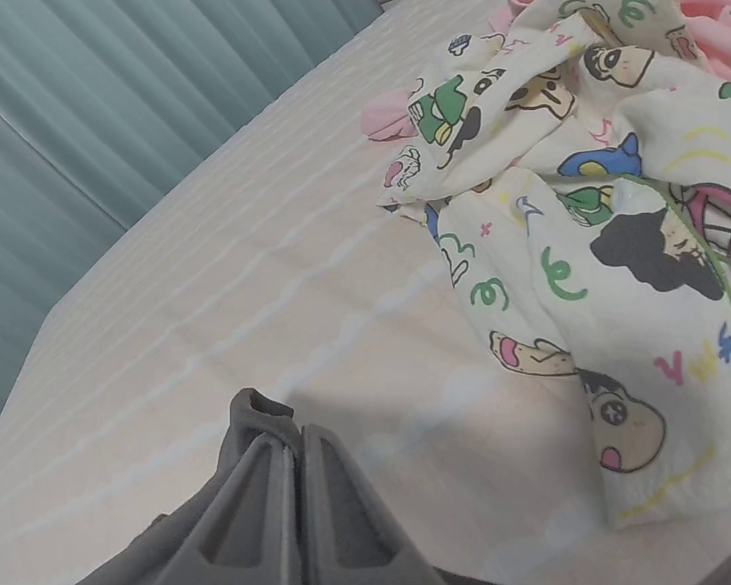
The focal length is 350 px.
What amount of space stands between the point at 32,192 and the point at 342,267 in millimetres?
1449

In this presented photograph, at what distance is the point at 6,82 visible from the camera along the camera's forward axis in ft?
2.137

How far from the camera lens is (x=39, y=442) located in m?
0.356

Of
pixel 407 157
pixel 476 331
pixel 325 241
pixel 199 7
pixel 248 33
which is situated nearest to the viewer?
pixel 476 331

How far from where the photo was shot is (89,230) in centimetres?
111.9

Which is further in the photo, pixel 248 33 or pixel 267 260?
pixel 248 33

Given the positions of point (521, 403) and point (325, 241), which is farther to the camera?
point (325, 241)

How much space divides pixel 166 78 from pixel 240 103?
0.287m

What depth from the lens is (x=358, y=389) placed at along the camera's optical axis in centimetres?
20.1

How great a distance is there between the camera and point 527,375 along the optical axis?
0.155 metres

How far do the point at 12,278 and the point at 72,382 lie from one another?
1.272 meters

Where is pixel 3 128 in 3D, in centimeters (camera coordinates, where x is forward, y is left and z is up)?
(73.6, 128.6, 57.4)

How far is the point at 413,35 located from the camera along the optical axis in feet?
1.803

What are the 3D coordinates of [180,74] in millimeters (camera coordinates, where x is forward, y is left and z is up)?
(957, 621, 760)

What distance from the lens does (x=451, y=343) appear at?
0.622 feet

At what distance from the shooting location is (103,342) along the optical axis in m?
0.442

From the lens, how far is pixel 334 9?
106.6 cm

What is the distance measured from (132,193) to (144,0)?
72.2 cm

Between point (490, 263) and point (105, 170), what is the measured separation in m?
1.395

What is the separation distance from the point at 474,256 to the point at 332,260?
0.445 feet

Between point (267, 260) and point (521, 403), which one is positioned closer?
point (521, 403)

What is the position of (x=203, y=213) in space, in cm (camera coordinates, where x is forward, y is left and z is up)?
(54.7, 27.7, 13.5)

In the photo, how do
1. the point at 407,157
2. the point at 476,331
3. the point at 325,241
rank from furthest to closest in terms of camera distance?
the point at 325,241
the point at 407,157
the point at 476,331
